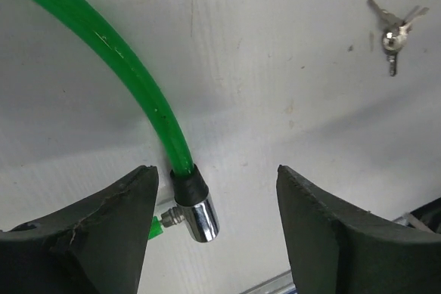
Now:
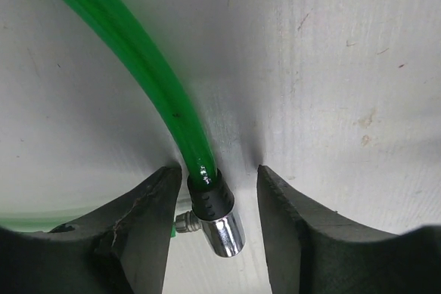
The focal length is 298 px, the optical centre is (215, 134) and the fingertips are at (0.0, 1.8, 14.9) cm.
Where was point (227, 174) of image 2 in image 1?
[198, 168]
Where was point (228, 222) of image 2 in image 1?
[205, 207]
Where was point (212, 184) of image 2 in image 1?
[192, 173]
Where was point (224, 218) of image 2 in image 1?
[202, 203]
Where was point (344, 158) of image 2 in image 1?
[280, 140]
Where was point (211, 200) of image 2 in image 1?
[192, 186]
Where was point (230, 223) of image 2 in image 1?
[206, 208]
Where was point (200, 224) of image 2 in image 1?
[183, 215]
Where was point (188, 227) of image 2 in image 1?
[174, 219]
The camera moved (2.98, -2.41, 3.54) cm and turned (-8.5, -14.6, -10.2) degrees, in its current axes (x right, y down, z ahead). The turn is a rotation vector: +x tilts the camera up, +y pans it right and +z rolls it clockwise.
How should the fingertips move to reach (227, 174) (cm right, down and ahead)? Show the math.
In image 1: (198, 168)
Lens distortion: small
Without the rotation = (198, 168) rotated by (8.5, 14.6, 10.2) degrees = (272, 127)
Parallax in y = 127 - 174 = -47 px
Pixels from centre = 127 - 134 = -7 px
Depth = (focal length * move down - pixels from centre * move ahead) / parallax = (298 * (-2.41) - (-7) * 3.54) / (-47) = (-718.18 - (-24.78)) / (-47) = -693.4 / (-47) = 14.8 cm
Right of the camera = (x - centre x) * depth / focal length = (227 - 215) * 14.8 / 298 = 0.6 cm
Down from the camera = (y - centre y) * depth / focal length = (174 - 134) * 14.8 / 298 = 2.0 cm
From the fingertips = (right, down, depth) - fingertips = (0.6, 2.0, 14.8) - (0.0, 1.8, 14.9) = (0.6, 0.2, -0.1) cm
Would the fingertips close on that exact spot? yes
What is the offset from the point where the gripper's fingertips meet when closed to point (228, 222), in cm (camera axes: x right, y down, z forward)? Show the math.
In image 1: (205, 207)
Lens distortion: small
Without the rotation = (205, 207) rotated by (8.5, 14.6, 10.2) degrees = (272, 166)
Parallax in y = 166 - 222 = -56 px
Pixels from centre = 166 - 134 = 32 px
Depth = (focal length * move down - pixels from centre * move ahead) / parallax = (298 * (-2.41) - 32 * 3.54) / (-56) = (-718.18 - 113.28) / (-56) = -831.46 / (-56) = 14.8 cm
Right of the camera = (x - centre x) * depth / focal length = (228 - 215) * 14.8 / 298 = 0.6 cm
Down from the camera = (y - centre y) * depth / focal length = (222 - 134) * 14.8 / 298 = 4.4 cm
From the fingertips = (right, down, depth) - fingertips = (0.6, 4.4, 14.8) - (0.0, 1.8, 14.9) = (0.6, 2.6, -0.1) cm
Would the fingertips close on that exact spot? maybe
